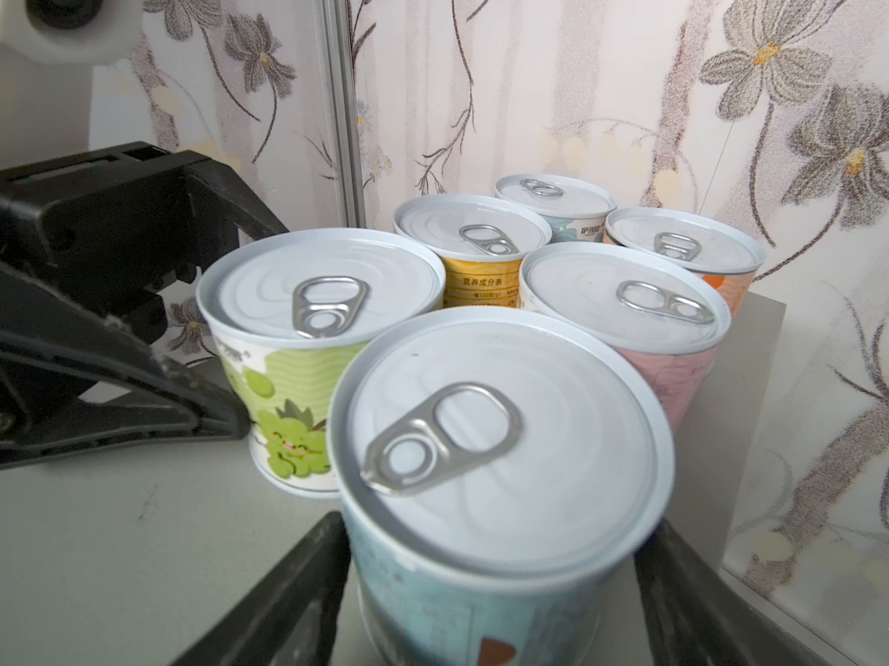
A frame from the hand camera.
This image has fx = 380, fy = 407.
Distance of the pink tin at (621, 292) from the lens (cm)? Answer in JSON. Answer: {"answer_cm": 13.8}
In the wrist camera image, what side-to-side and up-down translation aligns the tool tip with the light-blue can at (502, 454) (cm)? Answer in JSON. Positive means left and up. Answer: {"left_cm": -0.4, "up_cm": 3.0}
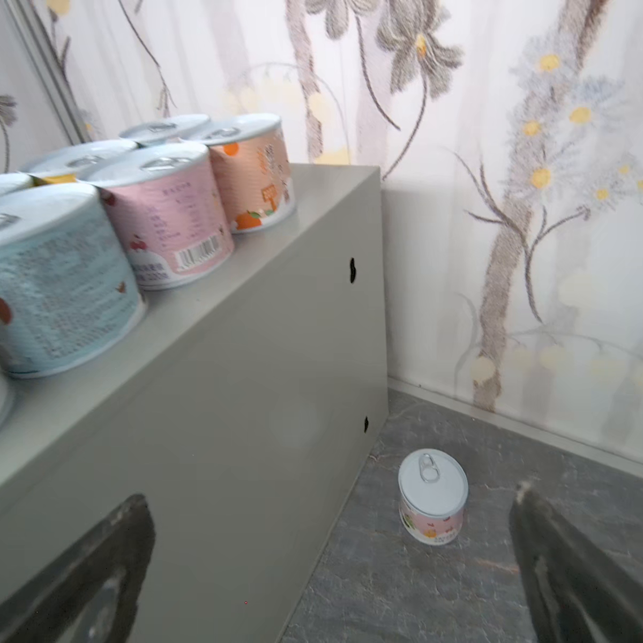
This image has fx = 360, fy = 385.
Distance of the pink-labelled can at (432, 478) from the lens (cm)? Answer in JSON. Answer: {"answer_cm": 41.4}
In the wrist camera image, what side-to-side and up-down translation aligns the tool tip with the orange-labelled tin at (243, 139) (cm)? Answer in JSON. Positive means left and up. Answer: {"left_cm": 5.4, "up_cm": 7.3}
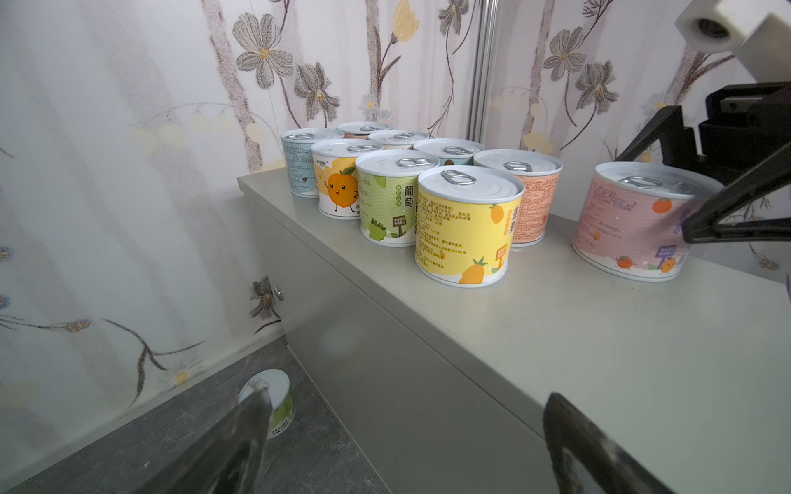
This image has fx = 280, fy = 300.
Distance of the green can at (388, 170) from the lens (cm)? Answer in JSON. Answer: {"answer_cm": 22.2}
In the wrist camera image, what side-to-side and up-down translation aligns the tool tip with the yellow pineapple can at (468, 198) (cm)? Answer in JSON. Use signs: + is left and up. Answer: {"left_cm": -4.1, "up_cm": 3.5}
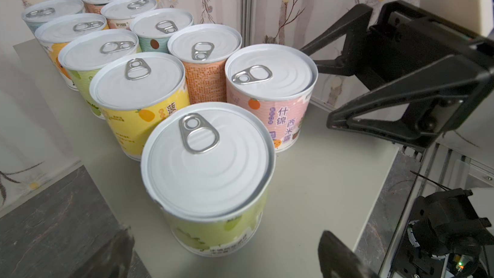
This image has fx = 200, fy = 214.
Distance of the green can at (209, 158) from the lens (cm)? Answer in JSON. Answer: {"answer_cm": 11.1}
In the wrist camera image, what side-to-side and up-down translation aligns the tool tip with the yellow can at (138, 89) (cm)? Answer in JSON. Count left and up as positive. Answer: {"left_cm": 6.5, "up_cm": 3.9}
